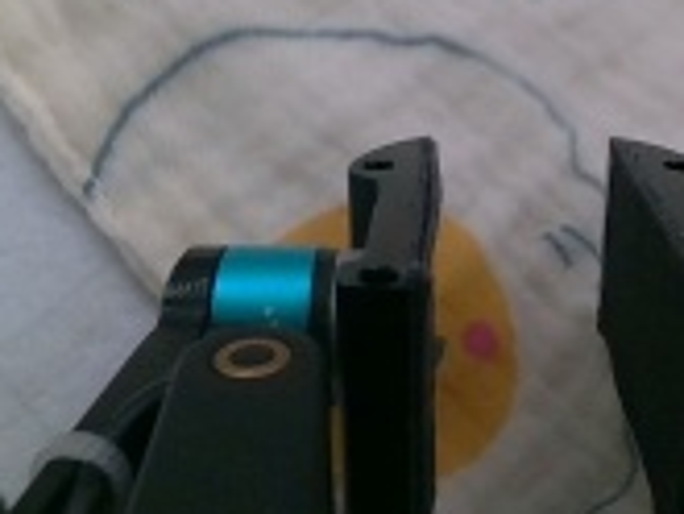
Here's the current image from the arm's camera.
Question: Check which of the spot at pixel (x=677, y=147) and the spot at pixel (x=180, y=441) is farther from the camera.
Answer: the spot at pixel (x=677, y=147)

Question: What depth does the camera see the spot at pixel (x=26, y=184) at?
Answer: 12.3 centimeters

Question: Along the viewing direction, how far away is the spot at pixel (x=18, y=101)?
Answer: 12.8 centimeters

